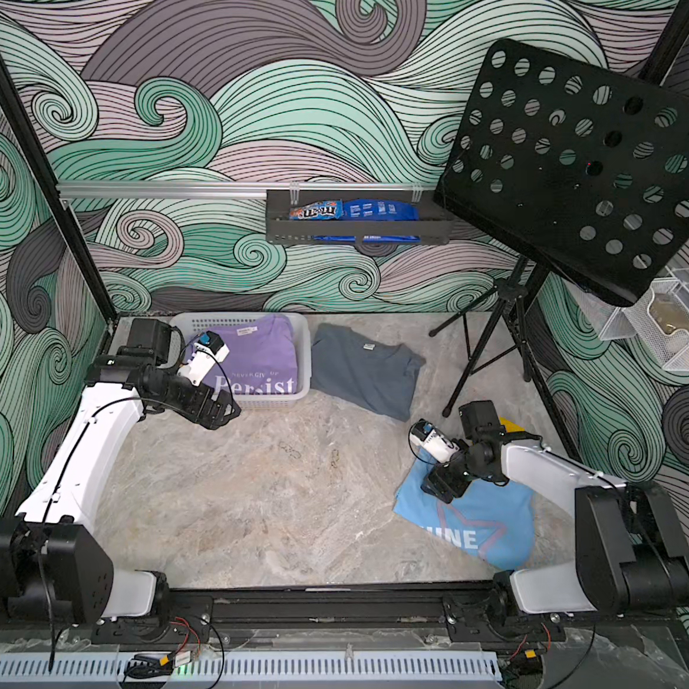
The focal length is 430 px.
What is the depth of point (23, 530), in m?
0.41
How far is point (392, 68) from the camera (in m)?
0.81
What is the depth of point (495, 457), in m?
0.67
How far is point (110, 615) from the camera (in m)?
0.52
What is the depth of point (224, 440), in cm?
98.0
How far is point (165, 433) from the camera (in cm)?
98.5
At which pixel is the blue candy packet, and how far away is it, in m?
(370, 210), 0.937 m
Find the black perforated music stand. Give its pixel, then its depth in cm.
(572, 165), 66.4 cm
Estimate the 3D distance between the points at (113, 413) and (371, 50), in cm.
76.4
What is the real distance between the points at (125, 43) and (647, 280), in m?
0.96
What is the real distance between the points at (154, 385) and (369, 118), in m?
0.68
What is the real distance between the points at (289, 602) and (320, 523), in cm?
15.0
